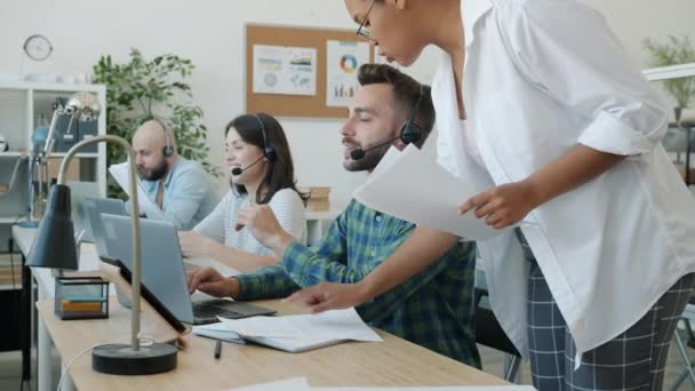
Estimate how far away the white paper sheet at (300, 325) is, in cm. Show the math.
Endpoints: (221, 320), (367, 325)
Real size ≈ 26.7 cm
Size in the image = sqrt((367 - 221)^2 + (325 - 320)^2) = 146 px
Focal length ≈ 890 px
Distance = focal length * real size / size in the image = 890 * 26.7 / 146 = 162.8 cm
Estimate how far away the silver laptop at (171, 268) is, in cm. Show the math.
Endpoints: (102, 213), (233, 318)
Real size ≈ 30.3 cm
Size in the image = sqrt((233 - 102)^2 + (318 - 213)^2) = 168 px
Distance = focal length * real size / size in the image = 890 * 30.3 / 168 = 160.5 cm
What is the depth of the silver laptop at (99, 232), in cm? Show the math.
Endpoints: (104, 197), (104, 255)
Real size ≈ 15.5 cm
Size in the image = 255 - 197 = 58 px
Distance = focal length * real size / size in the image = 890 * 15.5 / 58 = 237.8 cm
